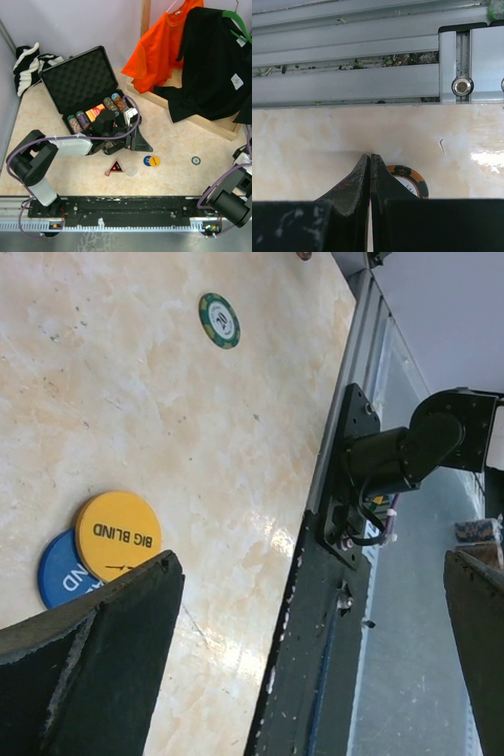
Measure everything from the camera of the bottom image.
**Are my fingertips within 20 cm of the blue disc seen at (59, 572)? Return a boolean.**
True

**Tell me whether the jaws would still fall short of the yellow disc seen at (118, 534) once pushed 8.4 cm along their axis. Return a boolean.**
False

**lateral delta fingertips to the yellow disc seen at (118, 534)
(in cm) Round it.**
Relative to the jaws, the side-to-side position of the yellow disc seen at (118, 534) is 10 cm to the left.

